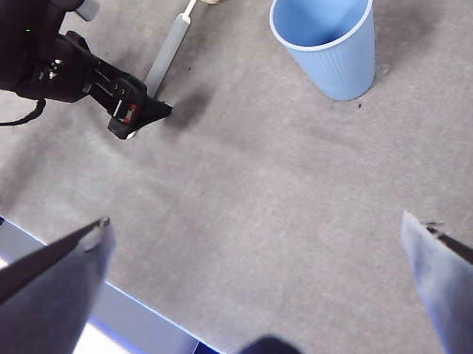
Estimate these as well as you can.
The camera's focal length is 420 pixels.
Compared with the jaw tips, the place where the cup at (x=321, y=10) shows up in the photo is higher.
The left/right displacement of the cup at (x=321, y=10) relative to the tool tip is 0.05 m right.
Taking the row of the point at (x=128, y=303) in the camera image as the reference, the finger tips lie above it.
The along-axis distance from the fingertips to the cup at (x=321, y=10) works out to 0.28 m.
